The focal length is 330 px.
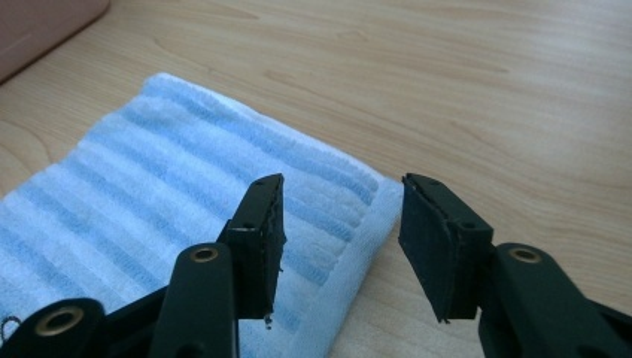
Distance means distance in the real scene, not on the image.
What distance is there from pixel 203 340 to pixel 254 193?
4.7cm

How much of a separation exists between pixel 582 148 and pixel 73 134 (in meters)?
0.275

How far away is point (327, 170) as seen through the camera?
0.447 feet

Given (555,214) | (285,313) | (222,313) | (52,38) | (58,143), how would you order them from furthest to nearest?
(52,38), (58,143), (555,214), (285,313), (222,313)

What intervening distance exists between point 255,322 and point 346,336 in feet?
0.116

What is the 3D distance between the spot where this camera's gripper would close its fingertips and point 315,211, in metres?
0.020

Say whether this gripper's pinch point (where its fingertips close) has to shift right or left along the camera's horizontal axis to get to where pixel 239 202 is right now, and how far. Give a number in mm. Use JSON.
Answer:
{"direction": "left", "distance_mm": 41}

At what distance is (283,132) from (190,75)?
0.317ft

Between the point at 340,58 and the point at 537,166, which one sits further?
the point at 340,58

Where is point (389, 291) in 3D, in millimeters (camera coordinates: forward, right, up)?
(131, 30, -46)

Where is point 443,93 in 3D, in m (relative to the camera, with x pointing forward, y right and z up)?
(0.192, 0.076, 0.051)

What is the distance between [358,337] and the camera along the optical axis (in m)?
0.122

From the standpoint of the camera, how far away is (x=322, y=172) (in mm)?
137

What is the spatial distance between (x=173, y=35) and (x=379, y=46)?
0.478 ft

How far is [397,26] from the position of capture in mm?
230

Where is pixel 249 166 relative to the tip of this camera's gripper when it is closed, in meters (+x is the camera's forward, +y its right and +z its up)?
(0.033, -0.038, 0.012)

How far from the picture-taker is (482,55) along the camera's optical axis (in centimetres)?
21.0

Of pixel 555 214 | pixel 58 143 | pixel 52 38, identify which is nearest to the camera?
pixel 555 214

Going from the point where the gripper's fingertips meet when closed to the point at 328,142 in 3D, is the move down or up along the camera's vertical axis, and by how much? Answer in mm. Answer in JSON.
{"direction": "up", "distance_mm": 26}

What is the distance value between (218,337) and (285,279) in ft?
0.244

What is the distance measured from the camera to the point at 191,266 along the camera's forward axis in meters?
0.064

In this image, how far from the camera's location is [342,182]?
5.20 inches

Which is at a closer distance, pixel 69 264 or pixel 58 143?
pixel 69 264

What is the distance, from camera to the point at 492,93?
191 mm

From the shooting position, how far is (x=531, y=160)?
16.4 cm

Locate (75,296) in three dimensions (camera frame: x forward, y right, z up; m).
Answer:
(0.117, -0.087, -0.043)

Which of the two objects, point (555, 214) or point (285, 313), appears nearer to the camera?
point (285, 313)
